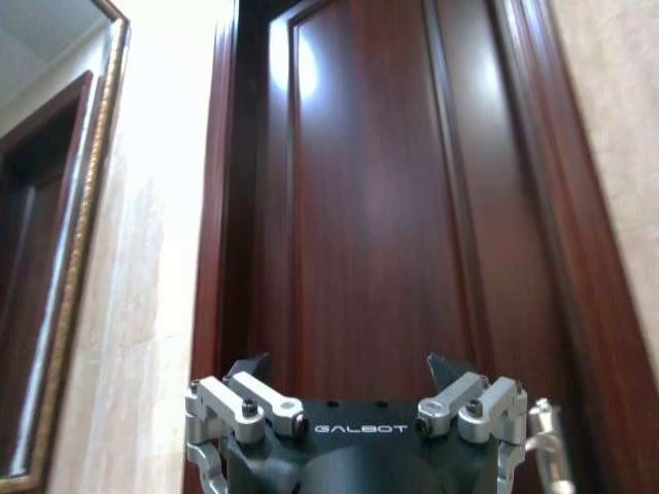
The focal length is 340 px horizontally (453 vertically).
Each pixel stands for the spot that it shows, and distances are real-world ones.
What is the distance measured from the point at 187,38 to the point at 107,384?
0.848 m

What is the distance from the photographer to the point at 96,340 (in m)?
0.942

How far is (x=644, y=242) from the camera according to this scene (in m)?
0.375

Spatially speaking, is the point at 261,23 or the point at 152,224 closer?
the point at 152,224

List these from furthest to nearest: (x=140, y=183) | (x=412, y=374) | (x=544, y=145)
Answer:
(x=140, y=183) > (x=412, y=374) > (x=544, y=145)

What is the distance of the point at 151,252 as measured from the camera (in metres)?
0.947

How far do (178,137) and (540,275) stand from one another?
98.1 centimetres

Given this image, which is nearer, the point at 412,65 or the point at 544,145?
the point at 544,145

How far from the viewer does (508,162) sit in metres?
0.650

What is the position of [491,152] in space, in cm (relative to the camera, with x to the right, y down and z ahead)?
(31.9, -14.7, 66.9)

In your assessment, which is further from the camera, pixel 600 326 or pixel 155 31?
pixel 155 31

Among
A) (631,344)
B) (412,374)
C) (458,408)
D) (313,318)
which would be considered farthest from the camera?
(313,318)

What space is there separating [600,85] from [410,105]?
1.249 feet

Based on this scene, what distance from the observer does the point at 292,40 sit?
3.410 feet

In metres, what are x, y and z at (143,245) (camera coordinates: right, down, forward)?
(-0.548, -0.012, 0.974)

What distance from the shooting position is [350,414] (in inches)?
5.14

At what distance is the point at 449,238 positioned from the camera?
668 mm

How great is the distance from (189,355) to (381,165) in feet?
1.826

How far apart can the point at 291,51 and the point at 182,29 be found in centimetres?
43.6

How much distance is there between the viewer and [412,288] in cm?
67.8

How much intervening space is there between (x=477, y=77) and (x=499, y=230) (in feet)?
0.875

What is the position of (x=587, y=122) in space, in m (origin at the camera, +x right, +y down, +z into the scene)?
(0.364, -0.137, 0.477)

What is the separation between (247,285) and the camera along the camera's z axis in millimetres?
869
